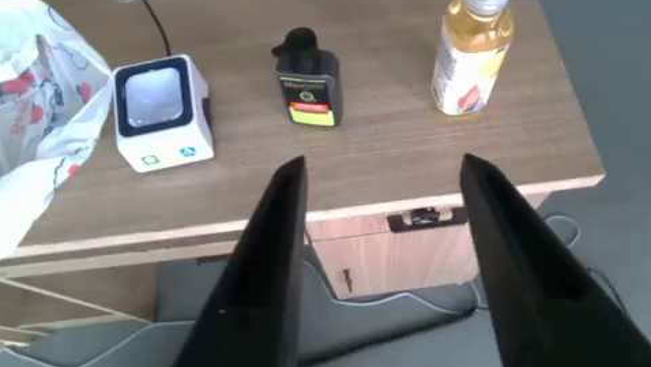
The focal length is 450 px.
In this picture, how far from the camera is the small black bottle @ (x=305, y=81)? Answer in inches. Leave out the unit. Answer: 18.3
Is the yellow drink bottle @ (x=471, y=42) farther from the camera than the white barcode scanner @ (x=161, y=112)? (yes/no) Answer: No.
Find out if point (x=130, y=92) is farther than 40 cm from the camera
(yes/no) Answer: Yes.
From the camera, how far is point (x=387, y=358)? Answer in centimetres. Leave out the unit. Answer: 108.6
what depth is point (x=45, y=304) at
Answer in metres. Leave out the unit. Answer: 1.110
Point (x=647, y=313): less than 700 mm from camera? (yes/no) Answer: No.
